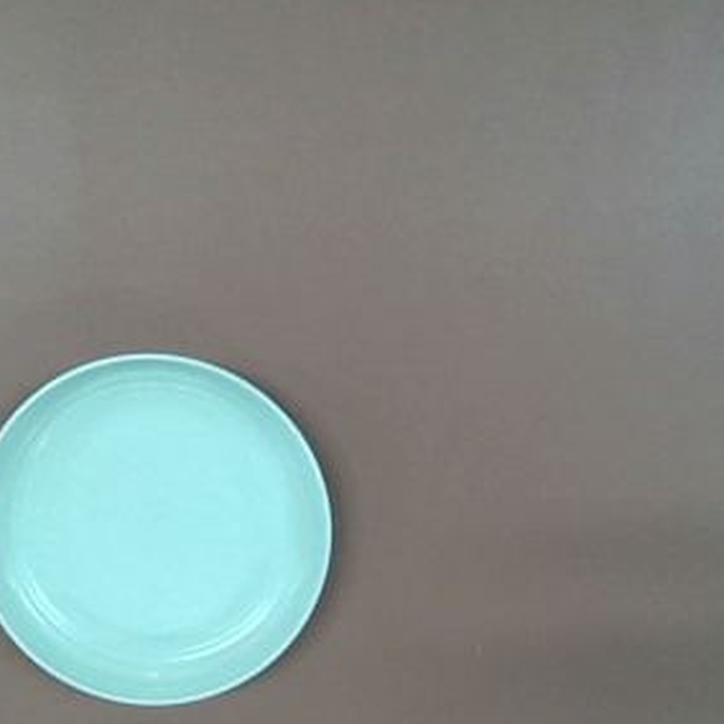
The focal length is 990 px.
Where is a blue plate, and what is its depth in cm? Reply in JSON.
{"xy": [149, 511], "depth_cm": 56.4}
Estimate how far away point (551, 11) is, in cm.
52.2
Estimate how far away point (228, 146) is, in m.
0.535
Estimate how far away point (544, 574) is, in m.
0.573
